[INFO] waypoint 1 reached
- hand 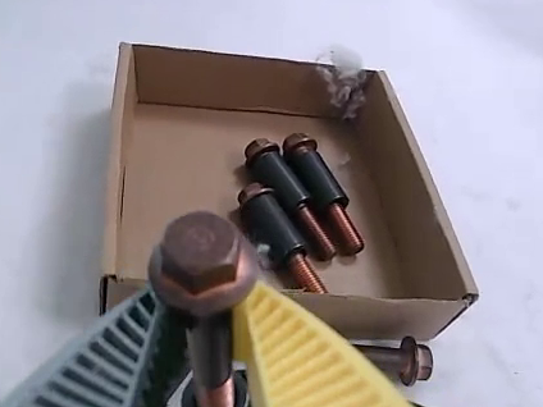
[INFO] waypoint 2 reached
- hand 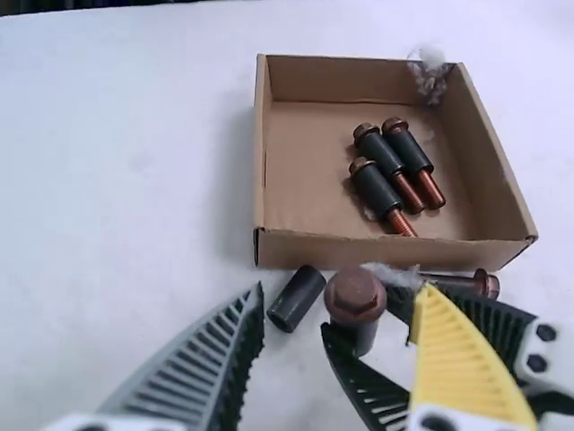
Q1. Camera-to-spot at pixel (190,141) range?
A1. The spot at pixel (190,141) lies at roughly 306 millimetres from the camera.

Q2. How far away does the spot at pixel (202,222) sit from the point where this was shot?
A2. From the lens, the spot at pixel (202,222) is about 273 millimetres away.

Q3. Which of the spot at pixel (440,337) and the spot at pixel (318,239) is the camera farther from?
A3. Of the spot at pixel (440,337) and the spot at pixel (318,239), the camera is farther from the spot at pixel (318,239).

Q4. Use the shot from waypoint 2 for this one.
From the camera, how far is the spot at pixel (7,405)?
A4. Looking through the camera, the spot at pixel (7,405) is about 189 millimetres away.

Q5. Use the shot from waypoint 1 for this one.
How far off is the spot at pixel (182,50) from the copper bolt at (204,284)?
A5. The copper bolt at (204,284) and the spot at pixel (182,50) are 244 millimetres apart.

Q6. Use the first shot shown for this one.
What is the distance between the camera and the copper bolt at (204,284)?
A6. The copper bolt at (204,284) sits 110 millimetres from the camera.

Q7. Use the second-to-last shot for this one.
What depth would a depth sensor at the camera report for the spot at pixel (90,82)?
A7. The distance from the camera to the spot at pixel (90,82) comes out to 358 millimetres.

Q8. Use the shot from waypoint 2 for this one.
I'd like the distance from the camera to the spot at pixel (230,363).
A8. The spot at pixel (230,363) lies at roughly 96 millimetres from the camera.

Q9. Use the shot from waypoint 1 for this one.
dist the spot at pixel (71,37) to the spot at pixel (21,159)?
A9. The spot at pixel (71,37) and the spot at pixel (21,159) sit about 112 millimetres from each other.

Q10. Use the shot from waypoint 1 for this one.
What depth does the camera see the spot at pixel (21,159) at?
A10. The spot at pixel (21,159) appears at a camera distance of 306 millimetres.

